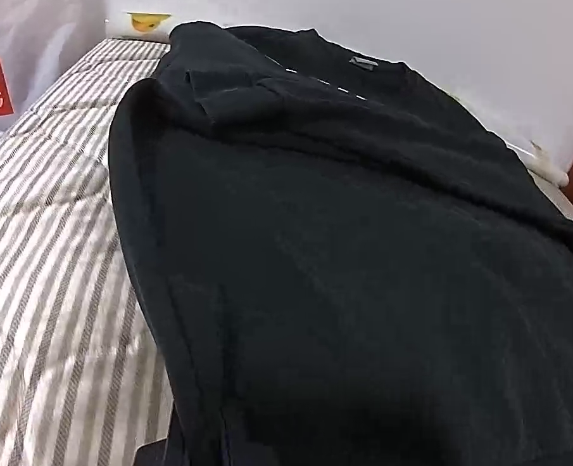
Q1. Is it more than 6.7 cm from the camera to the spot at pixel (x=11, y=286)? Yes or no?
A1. yes

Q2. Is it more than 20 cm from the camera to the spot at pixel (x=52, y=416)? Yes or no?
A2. no

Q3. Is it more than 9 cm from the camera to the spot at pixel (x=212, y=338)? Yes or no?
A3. yes

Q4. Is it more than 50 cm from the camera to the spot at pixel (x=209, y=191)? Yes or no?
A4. no

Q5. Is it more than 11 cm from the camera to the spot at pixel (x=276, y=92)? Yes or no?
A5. yes

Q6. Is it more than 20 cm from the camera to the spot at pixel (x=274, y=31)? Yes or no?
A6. yes

